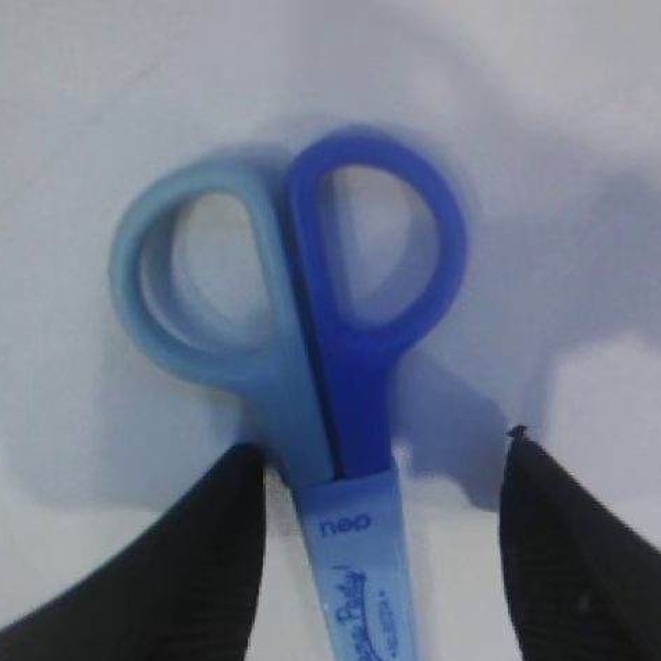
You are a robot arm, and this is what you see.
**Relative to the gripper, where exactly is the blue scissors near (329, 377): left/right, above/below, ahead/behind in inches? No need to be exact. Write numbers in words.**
left: zero inches; up: one inch; back: zero inches

